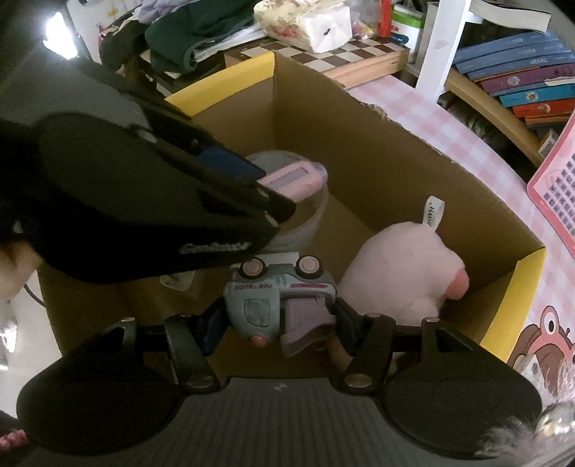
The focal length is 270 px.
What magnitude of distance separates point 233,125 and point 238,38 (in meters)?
0.28

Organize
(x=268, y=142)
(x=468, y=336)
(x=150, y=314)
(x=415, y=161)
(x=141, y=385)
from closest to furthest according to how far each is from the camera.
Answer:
(x=141, y=385), (x=468, y=336), (x=415, y=161), (x=150, y=314), (x=268, y=142)

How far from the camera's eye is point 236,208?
80 mm

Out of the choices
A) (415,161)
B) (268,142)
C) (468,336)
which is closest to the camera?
(468,336)

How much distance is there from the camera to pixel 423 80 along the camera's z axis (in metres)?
0.33

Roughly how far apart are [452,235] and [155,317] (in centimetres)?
22.8

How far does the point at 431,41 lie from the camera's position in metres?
0.27

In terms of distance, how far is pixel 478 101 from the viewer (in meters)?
0.29

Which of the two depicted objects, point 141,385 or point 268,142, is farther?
point 268,142

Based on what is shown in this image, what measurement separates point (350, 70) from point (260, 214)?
1.055 feet

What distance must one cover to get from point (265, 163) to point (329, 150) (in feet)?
0.17

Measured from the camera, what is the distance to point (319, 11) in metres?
0.25

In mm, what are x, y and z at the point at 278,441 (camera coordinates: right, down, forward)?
(0, 36, 38)

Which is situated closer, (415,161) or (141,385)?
(141,385)

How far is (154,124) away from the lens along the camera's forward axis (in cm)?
10.8

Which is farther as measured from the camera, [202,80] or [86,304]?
[202,80]

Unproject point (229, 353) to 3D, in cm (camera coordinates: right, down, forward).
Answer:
(-3.7, 8.5, 18.9)

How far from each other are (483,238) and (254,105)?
19.7cm

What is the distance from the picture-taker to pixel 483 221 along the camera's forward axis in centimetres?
12.5

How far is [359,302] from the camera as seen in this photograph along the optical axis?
153mm

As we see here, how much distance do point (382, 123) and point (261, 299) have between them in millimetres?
126

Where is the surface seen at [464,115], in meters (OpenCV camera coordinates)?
(0.328, -0.220, 0.352)

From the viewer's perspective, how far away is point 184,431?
0.127ft
